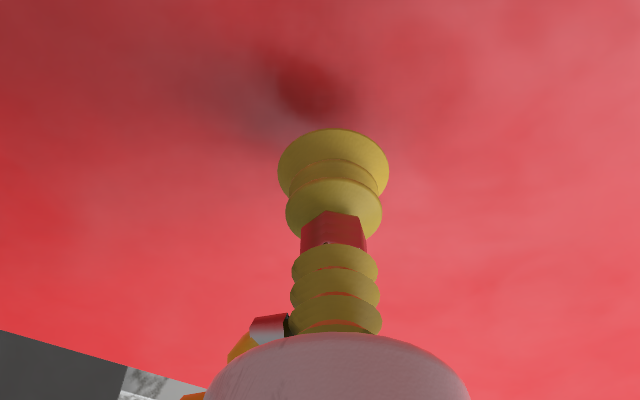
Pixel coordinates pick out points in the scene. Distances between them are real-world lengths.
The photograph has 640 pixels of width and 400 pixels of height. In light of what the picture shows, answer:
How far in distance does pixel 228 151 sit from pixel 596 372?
0.17 m

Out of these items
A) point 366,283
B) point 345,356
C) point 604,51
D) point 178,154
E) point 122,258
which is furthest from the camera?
point 122,258

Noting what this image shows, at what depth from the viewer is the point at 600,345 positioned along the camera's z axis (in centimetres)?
20.0

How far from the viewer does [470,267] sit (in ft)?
0.57

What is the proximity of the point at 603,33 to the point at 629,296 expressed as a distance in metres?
0.10

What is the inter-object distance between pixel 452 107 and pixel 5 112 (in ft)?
0.36

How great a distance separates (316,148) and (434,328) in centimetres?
10.5

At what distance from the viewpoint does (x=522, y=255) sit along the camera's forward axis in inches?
6.64

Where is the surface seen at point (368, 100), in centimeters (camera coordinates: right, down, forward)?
(1.2, -2.4, 13.3)

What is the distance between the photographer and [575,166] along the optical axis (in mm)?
145

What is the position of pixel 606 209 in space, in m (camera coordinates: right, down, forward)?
(0.080, 0.003, 0.155)

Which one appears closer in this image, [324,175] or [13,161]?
[324,175]

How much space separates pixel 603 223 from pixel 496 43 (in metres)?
0.07

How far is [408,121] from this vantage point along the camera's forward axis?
5.37 inches

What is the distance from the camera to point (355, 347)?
6.9 centimetres

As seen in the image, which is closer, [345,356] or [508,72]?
[345,356]

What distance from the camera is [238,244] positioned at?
16.8 centimetres

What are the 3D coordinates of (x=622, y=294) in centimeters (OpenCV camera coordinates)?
(9.8, 3.1, 18.0)

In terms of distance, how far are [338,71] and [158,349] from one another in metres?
0.14

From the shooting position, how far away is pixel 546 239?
0.537ft

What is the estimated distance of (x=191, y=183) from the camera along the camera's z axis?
0.15 metres

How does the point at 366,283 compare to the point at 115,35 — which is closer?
the point at 366,283

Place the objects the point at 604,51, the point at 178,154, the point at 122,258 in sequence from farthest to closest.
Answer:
the point at 122,258 → the point at 178,154 → the point at 604,51
